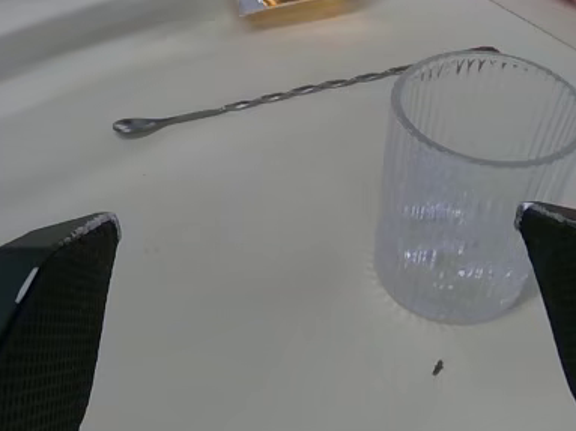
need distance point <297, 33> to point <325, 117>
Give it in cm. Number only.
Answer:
10
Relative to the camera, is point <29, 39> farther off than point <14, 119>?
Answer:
yes
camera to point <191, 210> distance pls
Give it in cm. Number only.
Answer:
30
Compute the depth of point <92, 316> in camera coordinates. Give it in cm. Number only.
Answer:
9
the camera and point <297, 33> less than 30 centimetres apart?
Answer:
no
